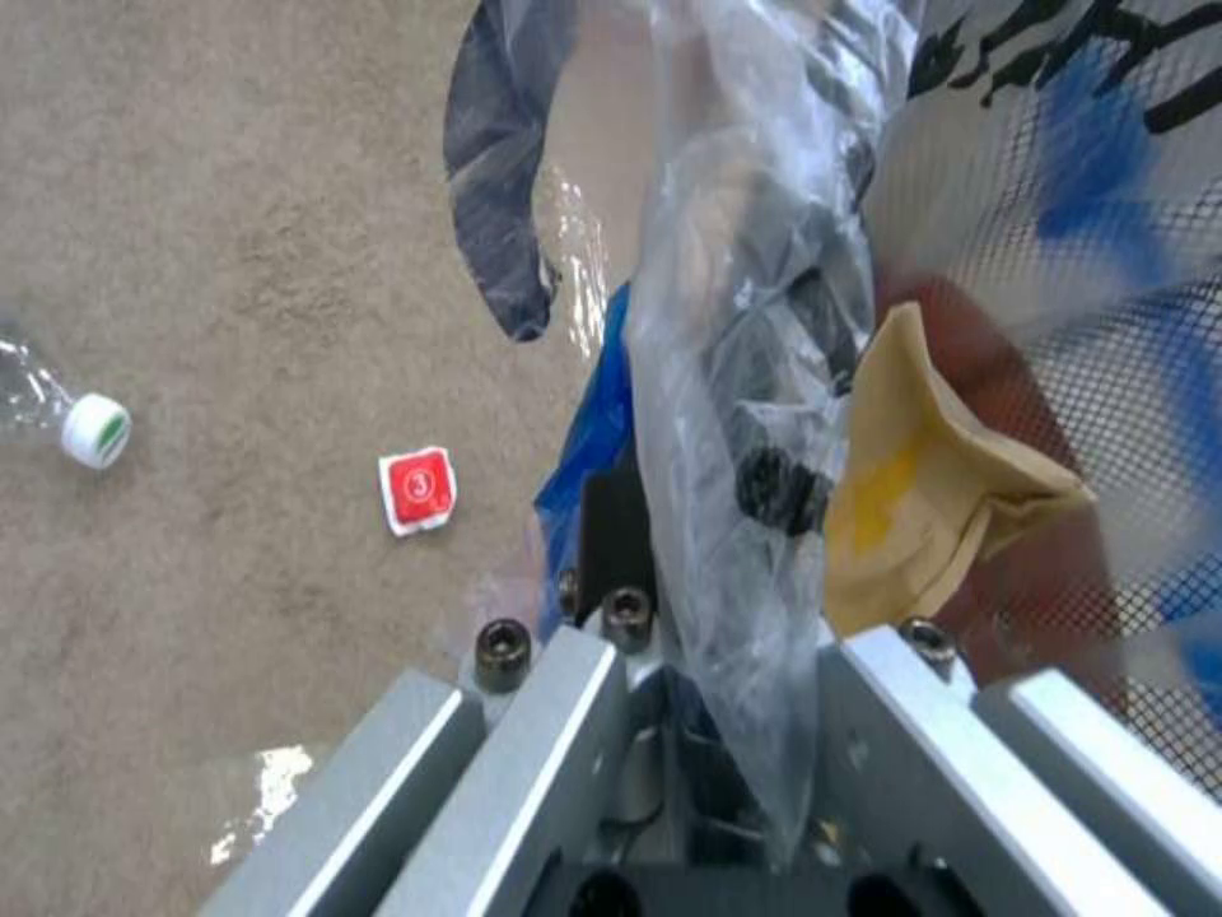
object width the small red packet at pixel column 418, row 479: 49mm
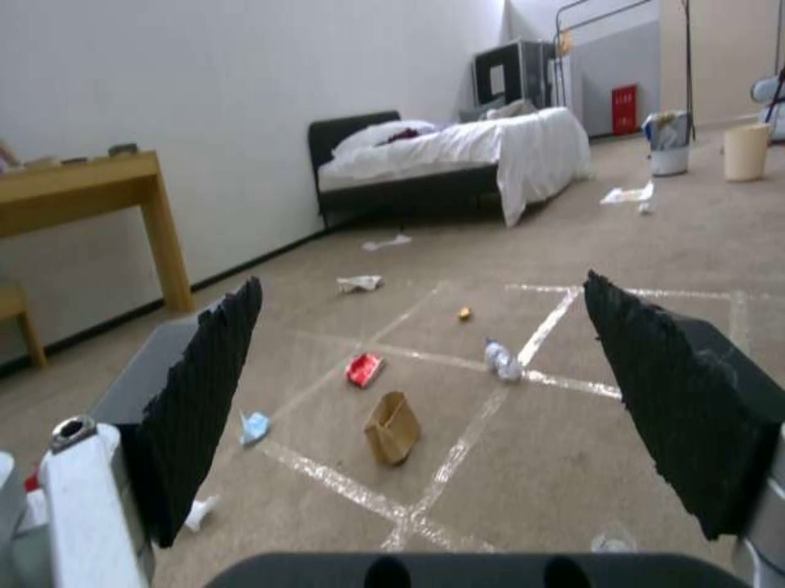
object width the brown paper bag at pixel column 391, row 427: 125mm
